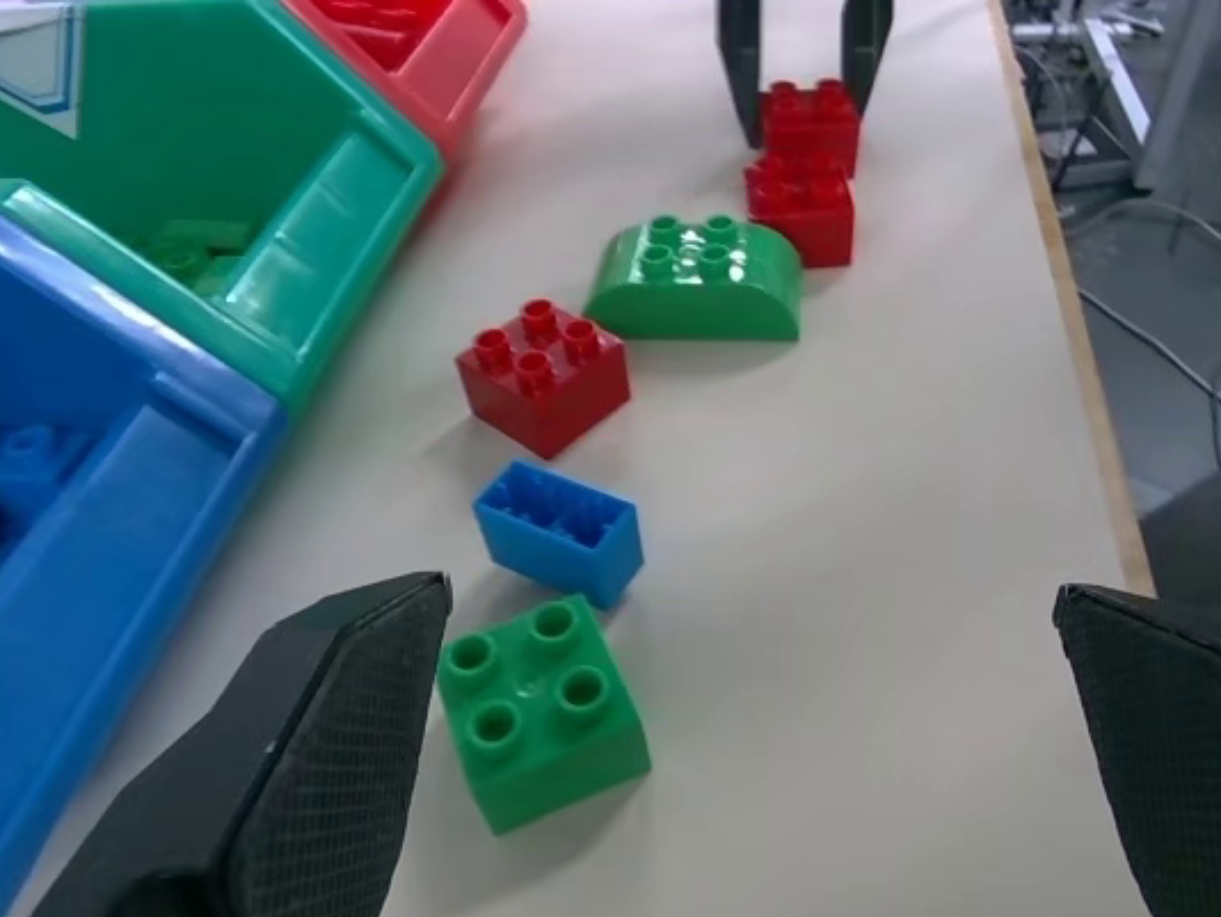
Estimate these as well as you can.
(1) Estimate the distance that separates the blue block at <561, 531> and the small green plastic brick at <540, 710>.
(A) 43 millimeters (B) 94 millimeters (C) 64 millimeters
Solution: A
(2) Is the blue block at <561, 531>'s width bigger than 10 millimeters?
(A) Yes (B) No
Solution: A
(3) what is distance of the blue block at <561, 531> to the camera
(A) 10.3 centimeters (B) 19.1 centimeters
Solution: B
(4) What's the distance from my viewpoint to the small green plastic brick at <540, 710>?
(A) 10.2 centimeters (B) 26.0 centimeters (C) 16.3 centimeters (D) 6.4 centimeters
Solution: C
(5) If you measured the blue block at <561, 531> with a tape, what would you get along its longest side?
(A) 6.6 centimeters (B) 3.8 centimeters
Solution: B
